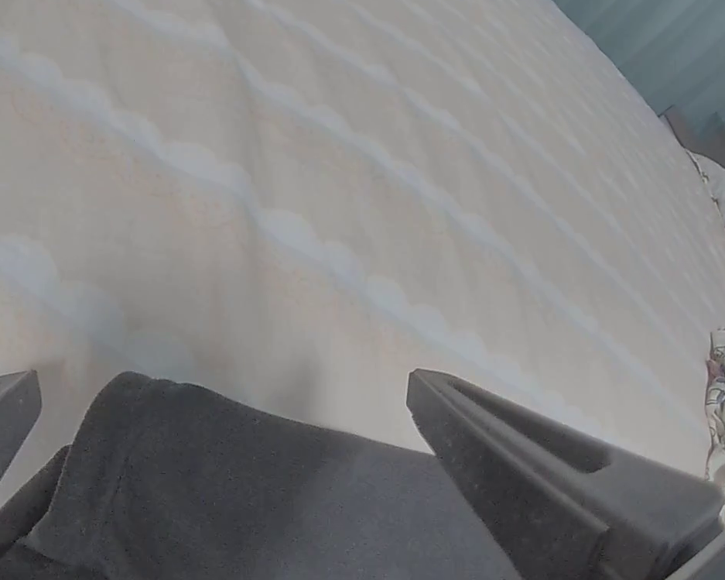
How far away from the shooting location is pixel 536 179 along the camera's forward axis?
33.8 cm

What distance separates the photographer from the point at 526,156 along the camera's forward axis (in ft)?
1.128

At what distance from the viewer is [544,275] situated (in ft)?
0.957

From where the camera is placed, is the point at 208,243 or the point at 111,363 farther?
the point at 208,243

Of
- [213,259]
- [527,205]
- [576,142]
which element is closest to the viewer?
[213,259]

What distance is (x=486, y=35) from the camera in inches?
16.71

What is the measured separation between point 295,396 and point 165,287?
6.3 centimetres

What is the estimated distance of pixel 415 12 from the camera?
337mm

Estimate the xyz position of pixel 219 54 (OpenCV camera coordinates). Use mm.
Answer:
(-70, -123, 178)

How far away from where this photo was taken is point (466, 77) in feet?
1.103

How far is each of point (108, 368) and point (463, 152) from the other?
0.843ft

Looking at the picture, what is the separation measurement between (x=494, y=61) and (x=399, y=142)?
250 mm

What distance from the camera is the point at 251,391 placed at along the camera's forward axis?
5.63 inches

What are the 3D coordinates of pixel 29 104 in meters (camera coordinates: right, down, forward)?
(-0.132, -0.071, 0.112)

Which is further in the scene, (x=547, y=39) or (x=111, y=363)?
(x=547, y=39)

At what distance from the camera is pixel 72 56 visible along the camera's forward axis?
5.08 inches

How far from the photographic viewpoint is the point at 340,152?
206 mm

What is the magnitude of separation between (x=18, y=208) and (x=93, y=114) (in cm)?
5.5

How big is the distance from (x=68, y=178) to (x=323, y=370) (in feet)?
0.410

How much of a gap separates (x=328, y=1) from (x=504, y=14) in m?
0.398

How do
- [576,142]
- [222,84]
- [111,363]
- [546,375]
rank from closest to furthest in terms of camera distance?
[111,363]
[222,84]
[546,375]
[576,142]

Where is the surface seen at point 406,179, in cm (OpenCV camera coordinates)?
(2.7, -6.1, 23.1)
